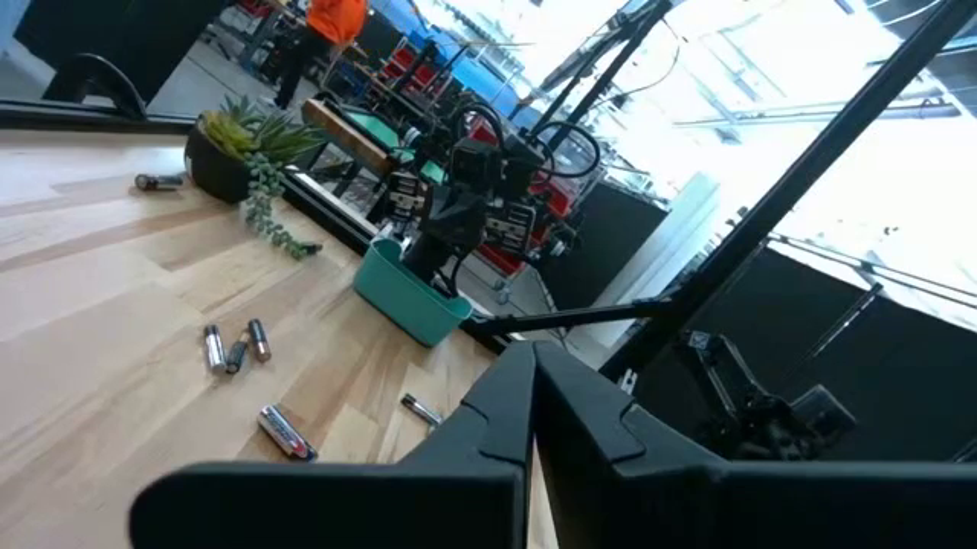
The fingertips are 21.4cm off the table.
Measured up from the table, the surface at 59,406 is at 0.0cm.
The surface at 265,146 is 7.8cm above the table.
